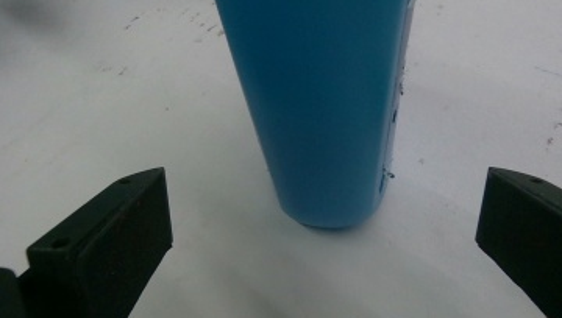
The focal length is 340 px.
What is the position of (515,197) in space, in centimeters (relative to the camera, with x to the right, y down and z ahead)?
(5.5, 0.9, 7.6)

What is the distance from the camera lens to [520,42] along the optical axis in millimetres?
185

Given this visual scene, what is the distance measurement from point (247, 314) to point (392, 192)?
0.077 metres

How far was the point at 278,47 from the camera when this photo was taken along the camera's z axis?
68mm

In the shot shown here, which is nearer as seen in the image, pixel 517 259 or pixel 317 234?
pixel 517 259

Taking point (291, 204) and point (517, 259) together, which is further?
point (291, 204)

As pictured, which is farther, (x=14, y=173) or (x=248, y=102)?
(x=14, y=173)

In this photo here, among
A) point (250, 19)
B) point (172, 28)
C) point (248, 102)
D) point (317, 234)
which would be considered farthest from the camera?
point (172, 28)

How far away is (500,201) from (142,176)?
0.090 m

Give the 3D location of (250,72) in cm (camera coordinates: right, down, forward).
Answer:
(-0.7, -2.0, 7.7)

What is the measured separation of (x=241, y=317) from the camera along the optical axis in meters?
0.125

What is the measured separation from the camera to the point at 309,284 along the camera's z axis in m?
0.128

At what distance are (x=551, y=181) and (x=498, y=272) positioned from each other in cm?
4.9

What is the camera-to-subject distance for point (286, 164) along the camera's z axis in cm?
10.1

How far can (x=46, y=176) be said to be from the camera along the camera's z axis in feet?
0.588

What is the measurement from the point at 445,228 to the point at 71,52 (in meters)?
0.261

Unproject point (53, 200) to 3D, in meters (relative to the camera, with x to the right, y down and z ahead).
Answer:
(-0.112, 0.020, 0.170)

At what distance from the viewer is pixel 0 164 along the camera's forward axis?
0.188 metres

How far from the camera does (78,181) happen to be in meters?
0.174

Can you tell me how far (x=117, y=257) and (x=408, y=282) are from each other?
0.100m

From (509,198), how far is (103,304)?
0.298 ft

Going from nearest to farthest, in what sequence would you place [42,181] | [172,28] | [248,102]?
[248,102]
[42,181]
[172,28]

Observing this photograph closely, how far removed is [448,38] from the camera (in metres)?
0.194
